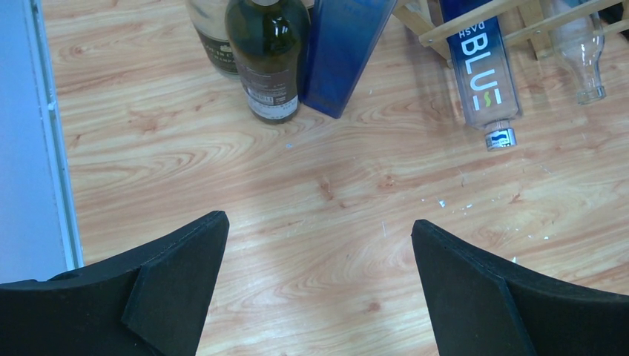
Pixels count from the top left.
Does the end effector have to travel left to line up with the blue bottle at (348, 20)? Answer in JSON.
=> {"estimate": false}
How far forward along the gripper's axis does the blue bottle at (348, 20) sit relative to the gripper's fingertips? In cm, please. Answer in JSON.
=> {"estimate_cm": 19.3}
